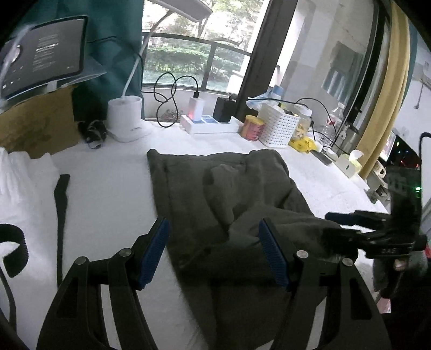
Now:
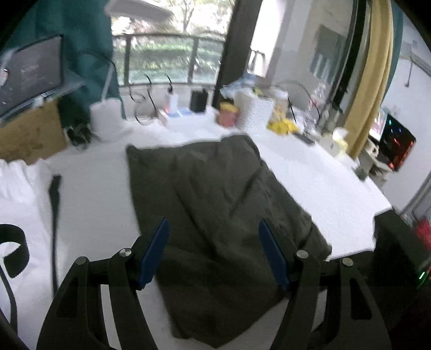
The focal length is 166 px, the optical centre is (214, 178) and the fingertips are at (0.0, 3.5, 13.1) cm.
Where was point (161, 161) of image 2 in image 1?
[189, 171]
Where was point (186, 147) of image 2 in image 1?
[215, 158]
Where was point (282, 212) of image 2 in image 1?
[307, 228]
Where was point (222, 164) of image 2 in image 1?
[252, 179]
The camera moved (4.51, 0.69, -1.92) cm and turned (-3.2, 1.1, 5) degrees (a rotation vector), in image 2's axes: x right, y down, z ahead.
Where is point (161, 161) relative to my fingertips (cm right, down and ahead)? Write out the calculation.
Same point in image 1: (189, 171)
Lens distortion: small
Corrected for the turn = (189, 171) rotated by (3.2, -1.1, -5) degrees = (185, 164)
Parallax in x = 185 − 161 = 24 px
Pixels from centre = 185 − 214 = -29 px
Depth = (focal length × move right − pixels from centre × move ahead) / parallax = (166 × 4.51 − (-29) × (-1.92)) / 24 = (748.66 − 55.68) / 24 = 692.98 / 24 = 28.9 cm
Right of the camera ≈ -9.7 cm
Down from the camera ≈ -3.0 cm
From the fingertips = (right, down, depth) − fingertips = (-9.7, -3.0, 28.9) − (0.0, 3.5, 13.1) = (-9.7, -6.5, 15.8) cm
Would the fingertips close on that exact spot? no
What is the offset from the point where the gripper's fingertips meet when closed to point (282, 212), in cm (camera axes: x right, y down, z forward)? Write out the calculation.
Same point in image 1: (307, 228)
Lens distortion: too large to triangulate
Depth ≈ 25.2 cm
Right of the camera ≈ 11.0 cm
Down from the camera ≈ 5.6 cm
From the fingertips = (right, down, depth) − fingertips = (11.0, 5.6, 25.2) − (0.0, 3.5, 13.1) = (11.0, 2.1, 12.1) cm
Would the fingertips close on that exact spot? no
